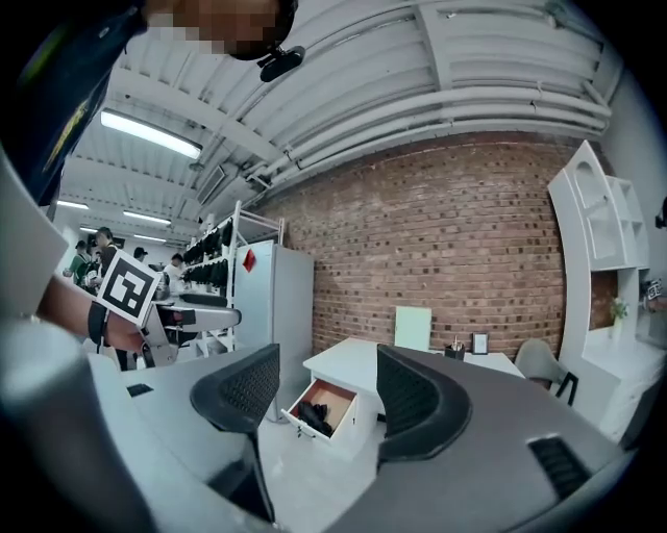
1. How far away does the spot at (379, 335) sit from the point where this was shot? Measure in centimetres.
120.6 centimetres
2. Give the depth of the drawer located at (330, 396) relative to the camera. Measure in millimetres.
826 millimetres
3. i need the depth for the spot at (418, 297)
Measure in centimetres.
109.0 centimetres
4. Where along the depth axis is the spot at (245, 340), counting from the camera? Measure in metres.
1.180 metres
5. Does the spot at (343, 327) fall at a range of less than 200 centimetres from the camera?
yes
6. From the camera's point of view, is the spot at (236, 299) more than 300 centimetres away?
no
